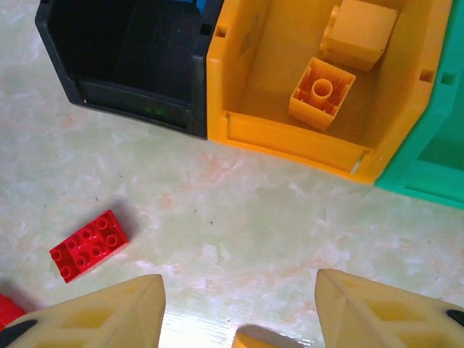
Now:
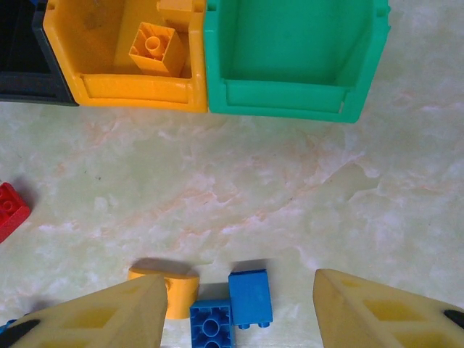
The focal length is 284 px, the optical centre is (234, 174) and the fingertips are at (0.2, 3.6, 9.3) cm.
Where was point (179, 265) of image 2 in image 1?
[292, 342]
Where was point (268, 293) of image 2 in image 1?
out of view
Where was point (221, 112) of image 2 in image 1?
[390, 190]
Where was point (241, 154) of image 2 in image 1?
[387, 231]
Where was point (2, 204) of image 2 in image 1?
[106, 237]
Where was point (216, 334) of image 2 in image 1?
out of view
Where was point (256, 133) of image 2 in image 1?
[409, 210]
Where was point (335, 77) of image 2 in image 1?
out of view
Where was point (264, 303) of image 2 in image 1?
out of view
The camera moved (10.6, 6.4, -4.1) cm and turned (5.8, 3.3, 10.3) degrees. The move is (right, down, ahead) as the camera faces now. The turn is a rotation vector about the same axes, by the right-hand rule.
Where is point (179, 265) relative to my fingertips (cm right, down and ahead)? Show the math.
In image 1: (292, 342)
Lens distortion: small
Corrected for the turn = (292, 342) rotated by (-5.8, -3.3, -10.3) degrees = (312, 368)
Parallax in x = 312 − 179 = 133 px
Pixels from centre = 312 − 234 = 78 px
Depth = (focal length × move right − pixels from centre × move ahead) ÷ parallax = (284 × 10.6 − 78 × (-4.1)) ÷ 133 = (3010.4 − (-319.8)) ÷ 133 = 3330.2 ÷ 133 = 25.0 cm
Right of the camera = (x − centre x) × depth ÷ focal length = (179 − 234) × 25.0 ÷ 284 = -4.8 cm
Down from the camera = (y − centre y) × depth ÷ focal length = (265 − 174) × 25.0 ÷ 284 = 8.0 cm
Offset = (right, down, depth) − fingertips = (-4.8, 8.0, 25.0) − (0.2, 3.6, 9.3) = (-5.0, 4.4, 15.7) cm
Would the fingertips close on that exact spot? no
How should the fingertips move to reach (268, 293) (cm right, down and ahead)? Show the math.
In image 1: out of view, so can't triangulate
Depth by eye ≈ 22.2 cm
Right of the camera = (x − centre x) × depth ÷ focal length = (268 − 234) × 22.2 ÷ 284 = 2.7 cm
Down from the camera = (y − centre y) × depth ÷ focal length = (293 − 174) × 22.2 ÷ 284 = 9.3 cm
Offset = (right, down, depth) − fingertips = (2.7, 9.3, 22.2) − (0.2, 3.6, 9.3) = (2.5, 5.7, 12.9) cm
Would the fingertips close on that exact spot? no
